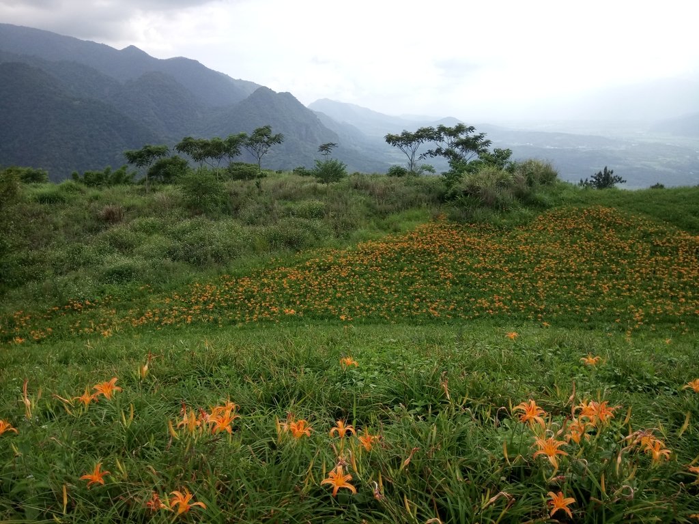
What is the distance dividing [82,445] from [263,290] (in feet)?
25.9

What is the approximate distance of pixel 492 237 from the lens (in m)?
13.1

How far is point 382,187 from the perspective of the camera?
1980 centimetres

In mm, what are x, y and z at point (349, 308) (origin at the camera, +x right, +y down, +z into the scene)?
(-8, 1158, 8812)

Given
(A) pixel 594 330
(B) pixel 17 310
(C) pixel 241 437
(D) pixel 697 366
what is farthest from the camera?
(B) pixel 17 310

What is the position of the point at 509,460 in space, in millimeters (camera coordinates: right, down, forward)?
(829, 1027, 1843)

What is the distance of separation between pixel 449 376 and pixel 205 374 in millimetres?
2263

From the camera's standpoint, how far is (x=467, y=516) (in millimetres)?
1564

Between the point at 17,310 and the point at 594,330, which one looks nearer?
the point at 594,330

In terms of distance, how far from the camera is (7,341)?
7.47 m

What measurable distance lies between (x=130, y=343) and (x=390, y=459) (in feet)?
17.9

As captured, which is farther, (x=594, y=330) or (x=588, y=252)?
(x=588, y=252)

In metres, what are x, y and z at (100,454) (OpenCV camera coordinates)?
(-1.37, 1.06, 1.95)

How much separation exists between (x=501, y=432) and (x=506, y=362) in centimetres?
150

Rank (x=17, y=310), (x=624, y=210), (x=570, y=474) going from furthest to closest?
1. (x=624, y=210)
2. (x=17, y=310)
3. (x=570, y=474)

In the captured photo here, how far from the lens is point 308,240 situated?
44.5 ft

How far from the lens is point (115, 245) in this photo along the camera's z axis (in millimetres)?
14141

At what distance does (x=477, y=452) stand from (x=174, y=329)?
7.54 m

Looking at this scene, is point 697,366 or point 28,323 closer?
point 697,366

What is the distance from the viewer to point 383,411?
2.46 m

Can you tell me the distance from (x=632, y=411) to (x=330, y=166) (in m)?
20.2

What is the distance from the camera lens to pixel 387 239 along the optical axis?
13.5m

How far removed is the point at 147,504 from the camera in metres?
1.48
